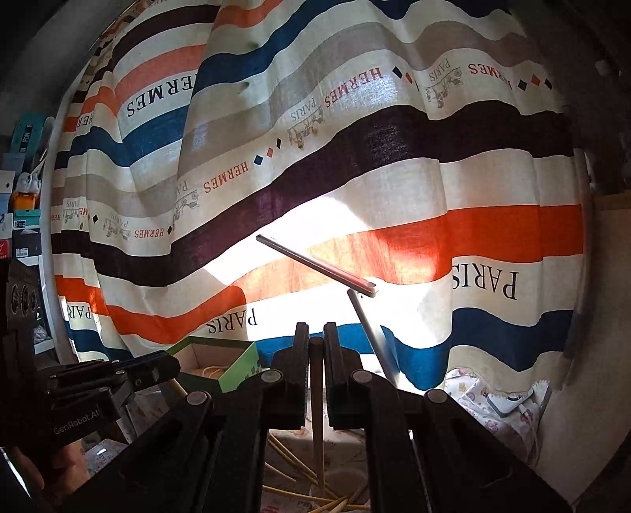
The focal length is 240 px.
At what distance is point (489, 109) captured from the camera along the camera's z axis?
18.3 cm

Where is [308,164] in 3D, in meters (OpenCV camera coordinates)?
(-0.011, -0.149, 0.332)

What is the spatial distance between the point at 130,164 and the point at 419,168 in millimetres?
527

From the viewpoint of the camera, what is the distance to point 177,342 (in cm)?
43.0

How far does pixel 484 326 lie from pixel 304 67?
464 millimetres

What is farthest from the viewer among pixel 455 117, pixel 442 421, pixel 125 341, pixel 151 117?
pixel 125 341

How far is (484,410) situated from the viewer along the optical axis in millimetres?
282

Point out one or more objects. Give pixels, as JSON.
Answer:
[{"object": "chopstick", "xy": [316, 395]}]

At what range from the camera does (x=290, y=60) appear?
11.35 inches

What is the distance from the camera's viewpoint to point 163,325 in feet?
1.365

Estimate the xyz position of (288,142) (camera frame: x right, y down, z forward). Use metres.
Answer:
(-0.043, -0.192, 0.339)

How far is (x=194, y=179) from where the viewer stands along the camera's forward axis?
0.321 metres

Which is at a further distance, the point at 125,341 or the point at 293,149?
the point at 125,341

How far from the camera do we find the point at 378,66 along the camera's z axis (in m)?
0.202

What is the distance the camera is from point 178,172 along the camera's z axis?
31.7cm

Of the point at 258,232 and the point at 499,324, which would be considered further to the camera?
the point at 258,232

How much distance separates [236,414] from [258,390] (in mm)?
14

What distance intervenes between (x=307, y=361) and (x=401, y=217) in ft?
0.634
